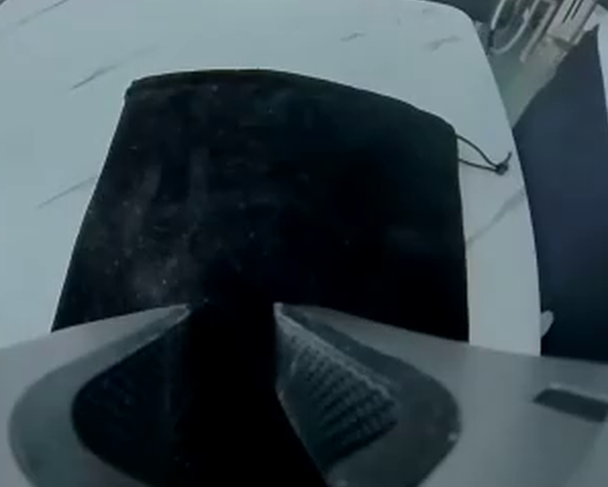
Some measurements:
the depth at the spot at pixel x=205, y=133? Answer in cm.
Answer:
15.8
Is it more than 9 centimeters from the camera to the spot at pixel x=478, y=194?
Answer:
yes
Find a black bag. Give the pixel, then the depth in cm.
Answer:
x=274, y=180, 15.3 centimeters
